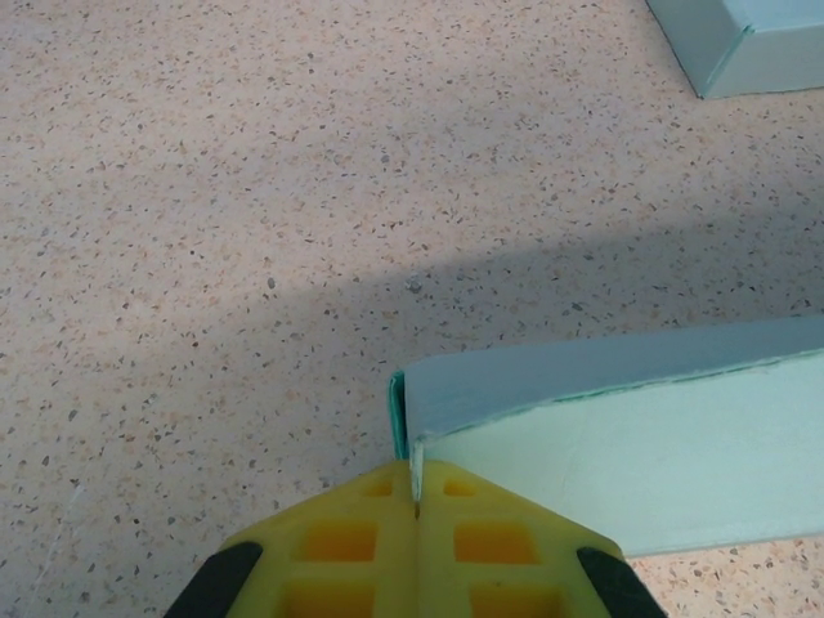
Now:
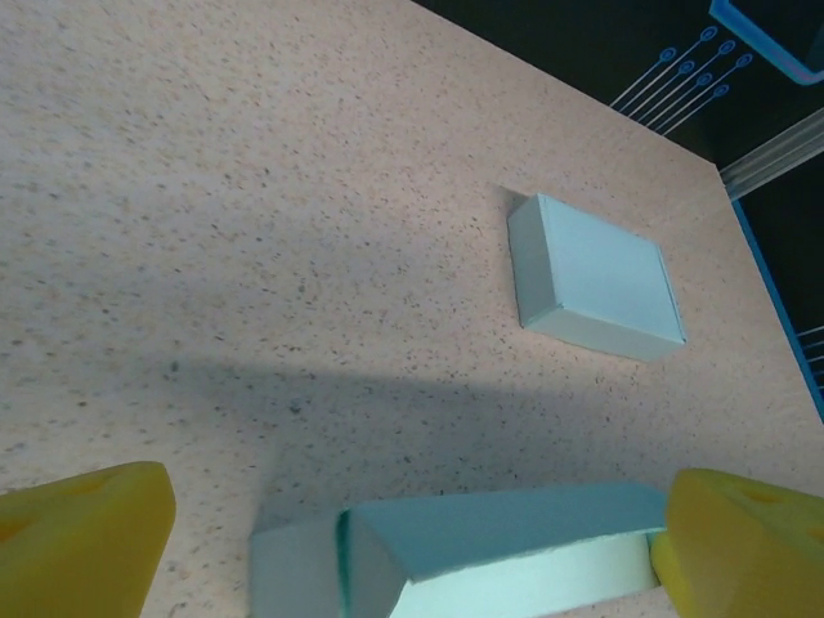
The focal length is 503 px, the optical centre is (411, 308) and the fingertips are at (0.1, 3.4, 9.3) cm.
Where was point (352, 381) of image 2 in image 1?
[476, 238]
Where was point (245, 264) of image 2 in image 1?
[315, 157]
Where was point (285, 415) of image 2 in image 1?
[405, 298]
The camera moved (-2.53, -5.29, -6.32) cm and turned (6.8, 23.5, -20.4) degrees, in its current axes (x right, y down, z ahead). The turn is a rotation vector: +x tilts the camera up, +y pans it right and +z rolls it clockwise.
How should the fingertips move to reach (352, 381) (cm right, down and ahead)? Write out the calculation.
In image 1: (476, 238)
Lens distortion: small
Without the rotation = (476, 238) rotated by (-6.8, -23.5, 20.4) degrees = (280, 287)
Shift in y = 287 − 381 = -94 px
Pixels from centre = 287 − 308 = -21 px
Depth = (focal length × move down − pixels from centre × move ahead) / shift = (503 × (-5.29) − (-21) × (-6.32)) / (-94) = (-2660.87 − 132.72) / (-94) = -2793.59 / (-94) = 29.7 cm
Right of the camera = (x − centre x) × depth / focal length = (352 − 411) × 29.7 / 503 = -3.5 cm
Down from the camera = (y − centre y) × depth / focal length = (381 − 308) × 29.7 / 503 = 4.3 cm
Offset = (right, down, depth) − fingertips = (-3.5, 4.3, 29.7) − (0.1, 3.4, 9.3) = (-3.6, 0.9, 20.4) cm
Is that point where the fingertips would close? no
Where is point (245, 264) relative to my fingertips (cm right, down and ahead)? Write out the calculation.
In image 1: (315, 157)
Lens distortion: small
Without the rotation = (315, 157) rotated by (-6.8, -23.5, 20.4) degrees = (142, 136)
Shift in y = 136 − 264 = -128 px
Pixels from centre = 136 − 308 = -172 px
Depth = (focal length × move down − pixels from centre × move ahead) / shift = (503 × (-5.29) − (-172) × (-6.32)) / (-128) = (-2660.87 − 1087.04) / (-128) = -3747.91 / (-128) = 29.3 cm
Right of the camera = (x − centre x) × depth / focal length = (245 − 411) × 29.3 / 503 = -9.7 cm
Down from the camera = (y − centre y) × depth / focal length = (264 − 308) × 29.3 / 503 = -2.6 cm
Offset = (right, down, depth) − fingertips = (-9.7, -2.6, 29.3) − (0.1, 3.4, 9.3) = (-9.8, -6.0, 20.0) cm
Is that point where the fingertips would close? no
